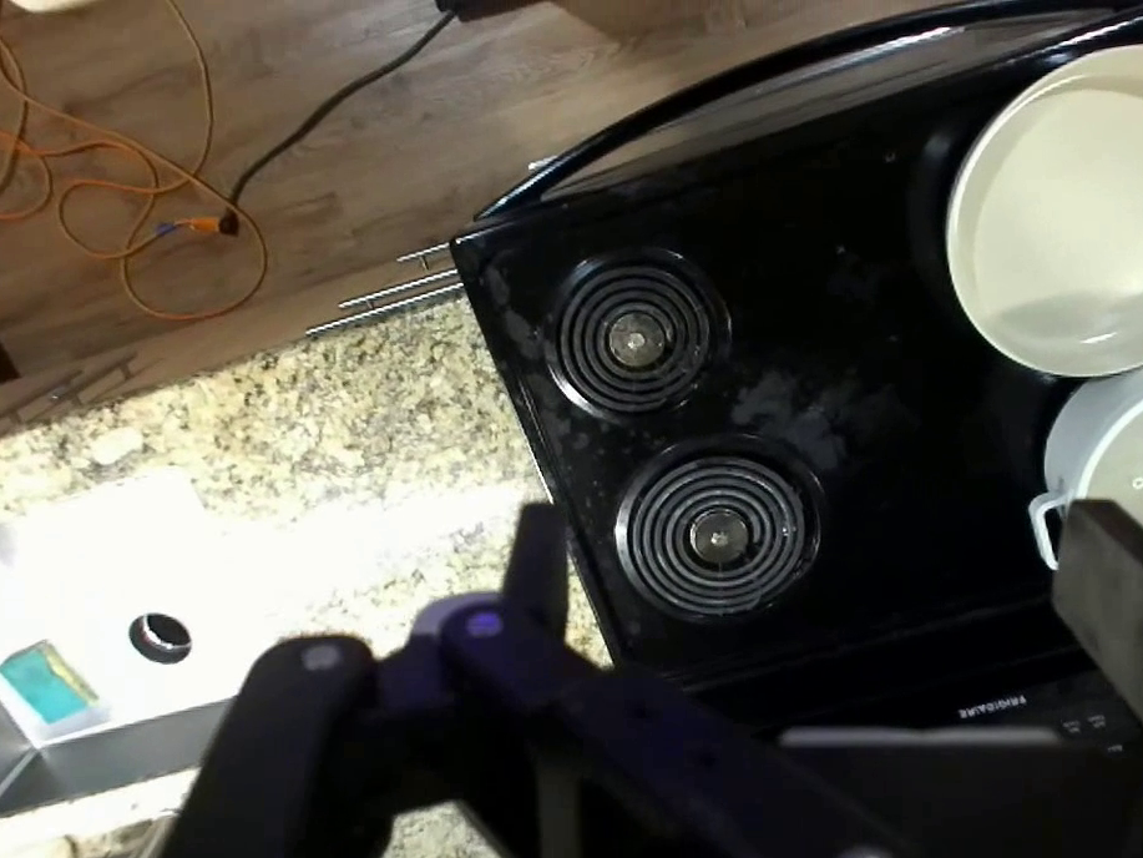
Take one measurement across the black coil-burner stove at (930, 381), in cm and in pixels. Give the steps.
Actual size ≈ 55.7 cm
Edge pixels: (847, 108), (1001, 615)
Size in pixels = √((1001 − 847)² + (615 − 108)²) = 530 px
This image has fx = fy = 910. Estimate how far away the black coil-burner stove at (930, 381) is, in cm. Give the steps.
Depth = focal length × actual size / size in pixels = 910 × 55.7 / 530 = 95.6 cm
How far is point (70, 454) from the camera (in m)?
1.008
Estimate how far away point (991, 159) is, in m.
0.800
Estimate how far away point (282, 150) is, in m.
1.755
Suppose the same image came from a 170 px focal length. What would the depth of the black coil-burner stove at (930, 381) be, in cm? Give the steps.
Depth = focal length × actual size / size in pixels = 170 × 55.7 / 530 = 17.9 cm
